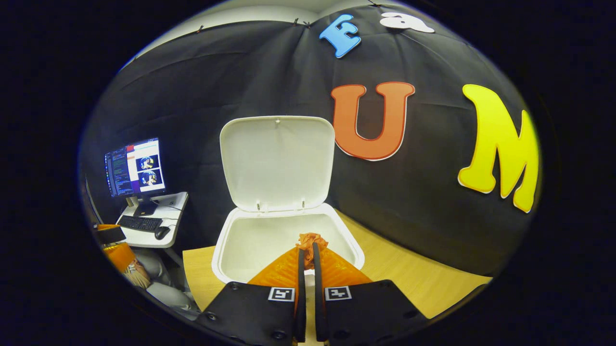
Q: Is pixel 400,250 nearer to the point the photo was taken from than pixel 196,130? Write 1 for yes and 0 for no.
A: 1
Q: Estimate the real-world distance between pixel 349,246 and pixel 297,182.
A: Approximately 15.9 cm
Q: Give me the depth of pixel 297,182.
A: Approximately 29.0 cm
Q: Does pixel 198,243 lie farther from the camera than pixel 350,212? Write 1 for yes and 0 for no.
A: 1
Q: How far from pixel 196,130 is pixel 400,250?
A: Approximately 129.3 cm
